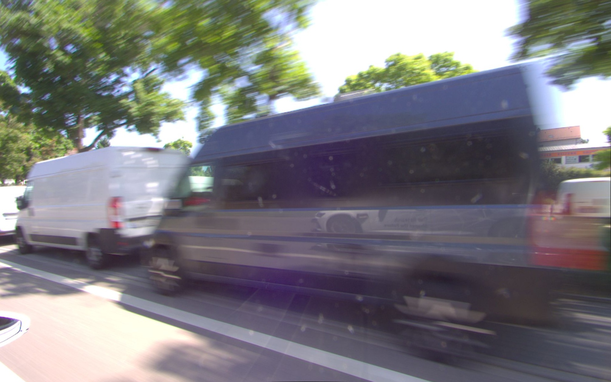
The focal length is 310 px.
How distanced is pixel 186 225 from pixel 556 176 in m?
4.27

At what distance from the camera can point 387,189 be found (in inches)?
118

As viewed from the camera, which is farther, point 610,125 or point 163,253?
point 610,125

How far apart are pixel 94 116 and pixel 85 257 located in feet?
26.9

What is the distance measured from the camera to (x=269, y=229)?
3.69 metres

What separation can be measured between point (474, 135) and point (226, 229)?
9.95ft

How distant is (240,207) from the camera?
3.94 metres

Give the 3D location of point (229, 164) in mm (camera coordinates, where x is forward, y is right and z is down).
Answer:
(4125, -1002, -410)

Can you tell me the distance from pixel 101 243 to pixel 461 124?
22.7 ft

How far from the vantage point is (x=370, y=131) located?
3.07 meters

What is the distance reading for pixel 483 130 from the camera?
2.57 metres

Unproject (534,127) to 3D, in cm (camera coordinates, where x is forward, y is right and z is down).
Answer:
(239, 175, -51)

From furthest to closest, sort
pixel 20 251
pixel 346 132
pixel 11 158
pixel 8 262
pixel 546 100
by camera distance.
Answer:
pixel 11 158 → pixel 20 251 → pixel 8 262 → pixel 346 132 → pixel 546 100

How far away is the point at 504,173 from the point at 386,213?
101 centimetres

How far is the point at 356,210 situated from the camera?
314 cm

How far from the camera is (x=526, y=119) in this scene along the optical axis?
94.8 inches

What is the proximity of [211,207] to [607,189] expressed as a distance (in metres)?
12.4

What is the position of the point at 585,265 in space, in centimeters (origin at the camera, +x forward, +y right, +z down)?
(431, 385, 90)

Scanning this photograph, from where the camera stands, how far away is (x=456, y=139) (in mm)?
2710

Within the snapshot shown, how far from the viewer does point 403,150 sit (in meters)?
2.99

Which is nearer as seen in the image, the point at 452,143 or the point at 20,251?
the point at 452,143

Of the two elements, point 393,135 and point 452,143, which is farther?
point 393,135

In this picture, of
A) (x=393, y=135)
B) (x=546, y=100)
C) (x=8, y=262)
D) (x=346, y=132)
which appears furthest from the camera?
(x=8, y=262)
